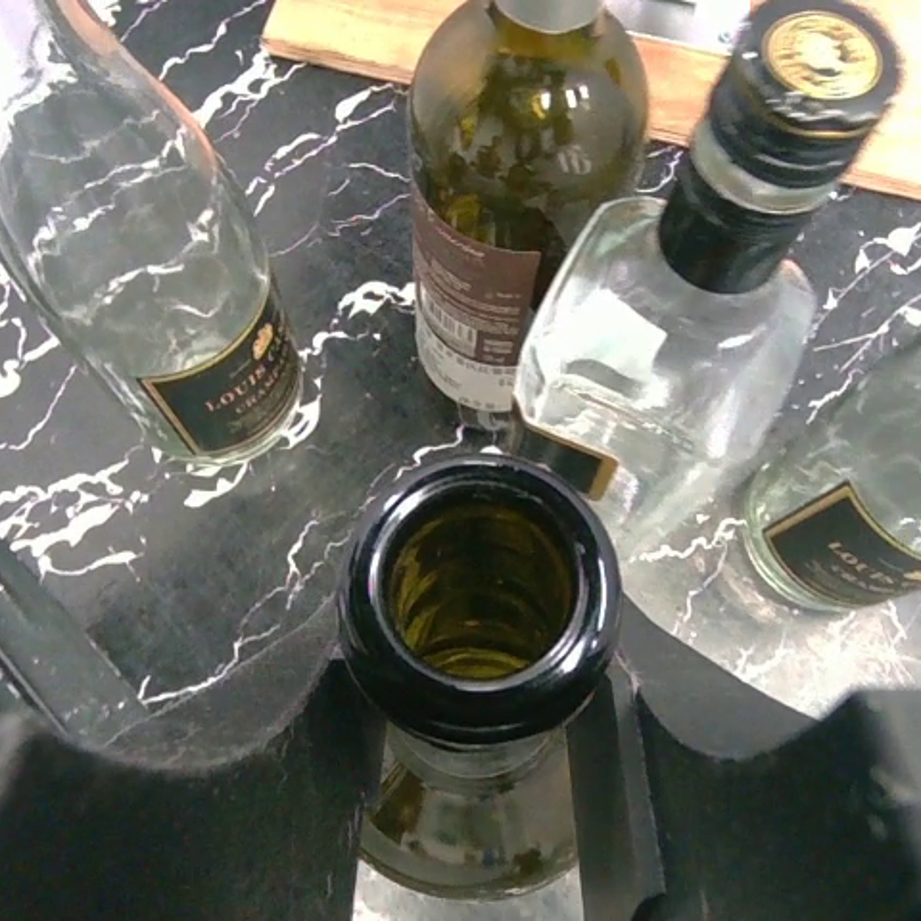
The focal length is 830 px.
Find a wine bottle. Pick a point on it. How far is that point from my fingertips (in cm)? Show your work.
Where the fingertips would meet: pixel (480, 576), depth: about 14.9 cm
Wine bottle: pixel (108, 192), depth: about 23.4 cm
Ahead = object depth - fingertip depth = 23.4 - 14.9 = 8.5 cm
Right of the fingertips: about -10.6 cm
Down from the fingertips: about -9.7 cm
Straight-line distance = sqrt(ahead^2 + right^2 + down^2) = sqrt(8.5^2 + (-10.6)^2 + (-9.7)^2) = 16.7 cm
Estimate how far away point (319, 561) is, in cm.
38.2
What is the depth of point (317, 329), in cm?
42.2
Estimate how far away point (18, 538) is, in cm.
37.7
